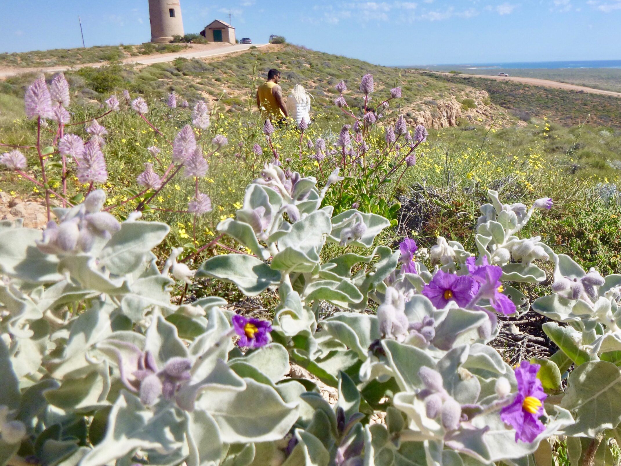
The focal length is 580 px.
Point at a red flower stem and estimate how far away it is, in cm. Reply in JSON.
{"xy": [42, 167], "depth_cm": 115.8}
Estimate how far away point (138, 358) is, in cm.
72.2
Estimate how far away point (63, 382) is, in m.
0.756
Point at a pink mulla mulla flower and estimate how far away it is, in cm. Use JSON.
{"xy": [38, 100], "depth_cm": 105.7}
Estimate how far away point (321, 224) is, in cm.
99.2
